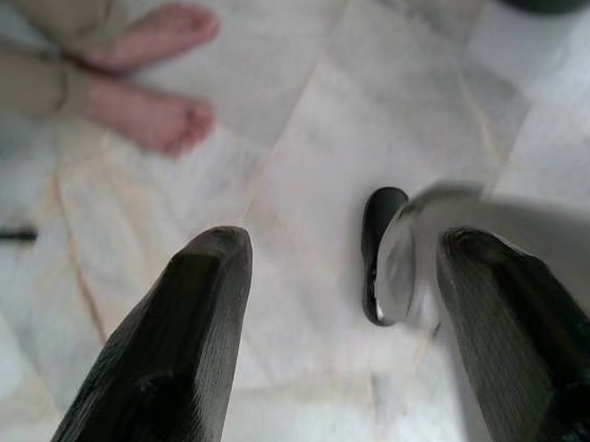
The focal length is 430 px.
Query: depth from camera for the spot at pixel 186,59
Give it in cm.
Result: The depth is 70.3 cm.
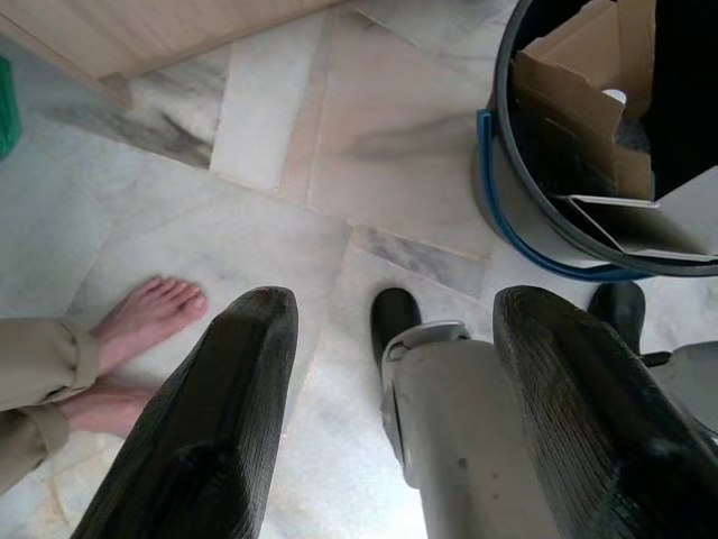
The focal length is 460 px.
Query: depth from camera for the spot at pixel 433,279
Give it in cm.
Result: The depth is 65.3 cm.
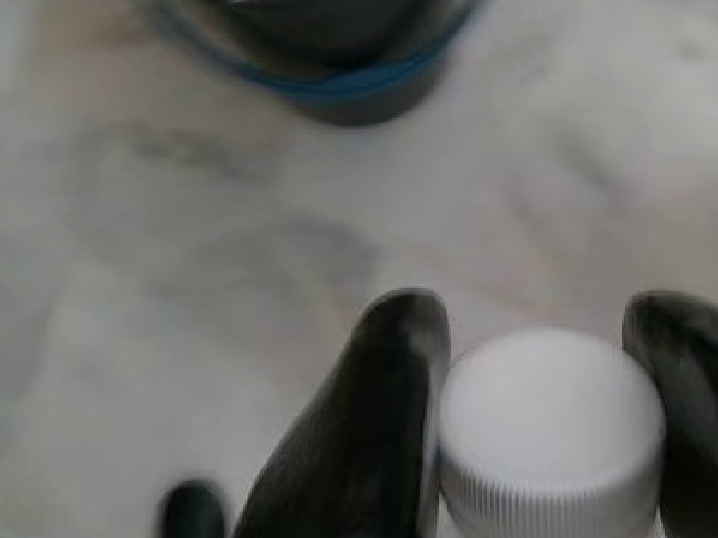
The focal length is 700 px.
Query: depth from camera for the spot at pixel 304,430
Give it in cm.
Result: The depth is 7.0 cm.
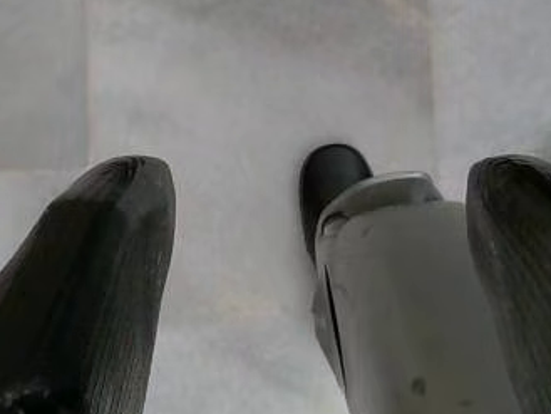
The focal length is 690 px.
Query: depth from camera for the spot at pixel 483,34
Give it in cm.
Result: The depth is 63.3 cm.
